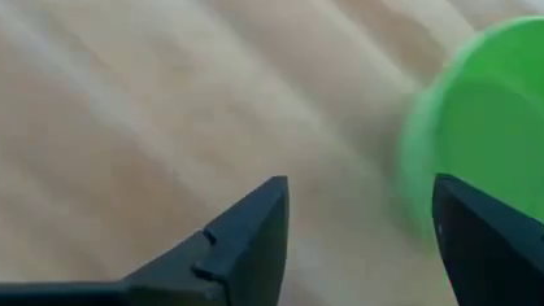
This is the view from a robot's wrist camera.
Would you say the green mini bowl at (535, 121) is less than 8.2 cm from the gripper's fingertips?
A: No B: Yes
A
